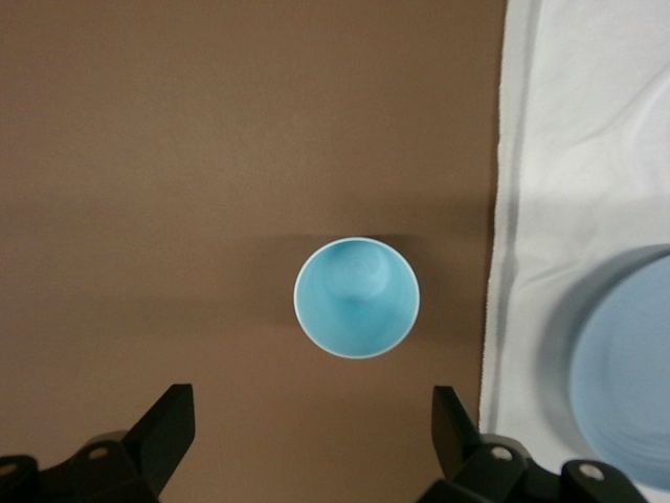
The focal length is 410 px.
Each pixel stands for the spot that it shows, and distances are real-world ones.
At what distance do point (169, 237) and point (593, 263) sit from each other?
337mm

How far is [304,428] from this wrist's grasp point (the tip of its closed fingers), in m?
0.207

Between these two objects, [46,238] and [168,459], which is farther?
[46,238]

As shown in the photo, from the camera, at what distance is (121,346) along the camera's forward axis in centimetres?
34.6

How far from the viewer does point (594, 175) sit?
0.998ft

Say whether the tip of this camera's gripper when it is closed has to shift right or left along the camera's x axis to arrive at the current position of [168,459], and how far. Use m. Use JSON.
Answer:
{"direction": "left", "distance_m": 0.044}

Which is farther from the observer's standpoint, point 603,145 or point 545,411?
point 545,411

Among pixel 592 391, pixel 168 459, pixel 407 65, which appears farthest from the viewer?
pixel 592 391

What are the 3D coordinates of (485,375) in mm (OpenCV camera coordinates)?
(122, 99, 335)

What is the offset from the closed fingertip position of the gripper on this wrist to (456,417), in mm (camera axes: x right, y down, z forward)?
(47, -13, -40)

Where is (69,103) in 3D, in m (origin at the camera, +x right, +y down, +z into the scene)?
(-0.210, -0.119, 0.314)

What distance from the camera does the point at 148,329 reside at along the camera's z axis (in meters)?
0.342

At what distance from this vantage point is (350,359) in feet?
1.115

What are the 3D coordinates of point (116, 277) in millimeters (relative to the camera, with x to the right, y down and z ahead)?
(-185, 18, 336)

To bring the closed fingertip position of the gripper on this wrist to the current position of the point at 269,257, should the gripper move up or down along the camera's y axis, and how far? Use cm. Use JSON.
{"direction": "up", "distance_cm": 6.1}

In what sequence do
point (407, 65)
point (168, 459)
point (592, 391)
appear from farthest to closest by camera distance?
point (592, 391) > point (407, 65) > point (168, 459)

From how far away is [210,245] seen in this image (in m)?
0.328

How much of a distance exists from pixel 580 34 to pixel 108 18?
0.348 m

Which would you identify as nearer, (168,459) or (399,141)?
(168,459)

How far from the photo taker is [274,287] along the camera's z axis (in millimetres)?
332

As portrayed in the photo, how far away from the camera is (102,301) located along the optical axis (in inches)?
13.38

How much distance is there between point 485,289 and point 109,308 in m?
0.312

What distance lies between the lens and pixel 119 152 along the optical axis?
1.046 feet

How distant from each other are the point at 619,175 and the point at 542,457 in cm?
23.9

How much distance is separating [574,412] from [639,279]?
11.6 centimetres

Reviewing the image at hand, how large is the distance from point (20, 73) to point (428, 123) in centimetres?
31.7

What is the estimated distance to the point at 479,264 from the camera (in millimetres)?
321
